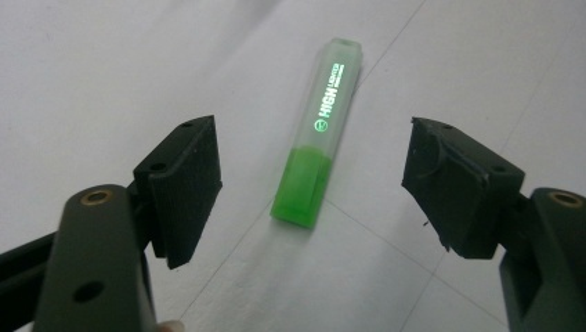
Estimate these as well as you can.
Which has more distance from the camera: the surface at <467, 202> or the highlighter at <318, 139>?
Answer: the highlighter at <318, 139>
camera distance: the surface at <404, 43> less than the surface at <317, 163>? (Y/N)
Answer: N
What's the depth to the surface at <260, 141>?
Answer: 185 mm
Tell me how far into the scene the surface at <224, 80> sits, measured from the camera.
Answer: 199 mm
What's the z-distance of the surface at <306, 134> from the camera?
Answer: 170 mm
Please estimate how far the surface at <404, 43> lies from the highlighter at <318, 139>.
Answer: 96 mm
